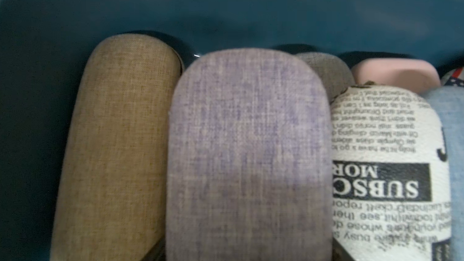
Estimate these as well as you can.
Query: Hit the grey case located at (326, 70) from its left side, as seen in the image: would it move toward the picture's middle?
[A] yes
[B] no
Result: [B] no
Query: To tow the tan case located at (119, 149) further from the centre of the photo, which side of it should the rope be tied to, right or left?
[A] left
[B] right
Result: [A] left
